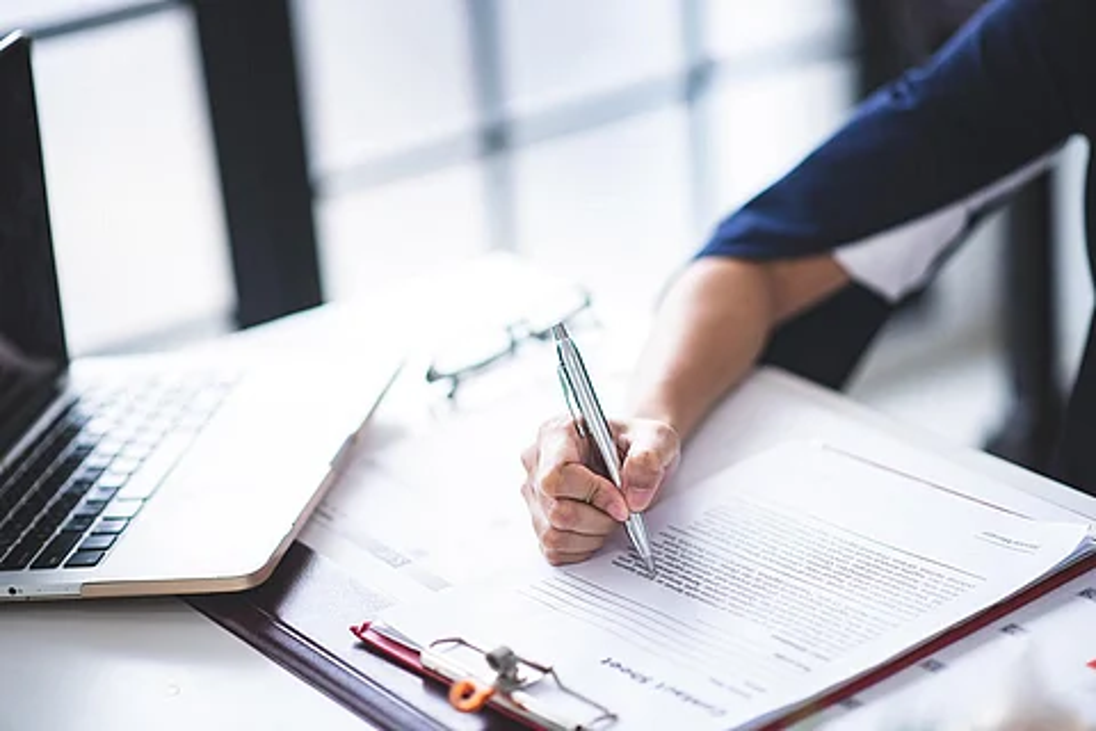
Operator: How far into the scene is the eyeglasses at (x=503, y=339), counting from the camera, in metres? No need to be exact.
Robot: ~1.78 metres
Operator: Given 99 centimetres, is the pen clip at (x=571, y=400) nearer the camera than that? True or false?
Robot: False
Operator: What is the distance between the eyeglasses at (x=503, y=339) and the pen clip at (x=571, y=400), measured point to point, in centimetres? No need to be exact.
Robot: ~25 centimetres
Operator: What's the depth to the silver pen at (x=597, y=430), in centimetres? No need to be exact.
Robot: ~152 centimetres
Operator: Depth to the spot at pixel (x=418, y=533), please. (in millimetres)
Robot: ~1567 millimetres
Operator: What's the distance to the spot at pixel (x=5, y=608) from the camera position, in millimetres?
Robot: ~1513 millimetres
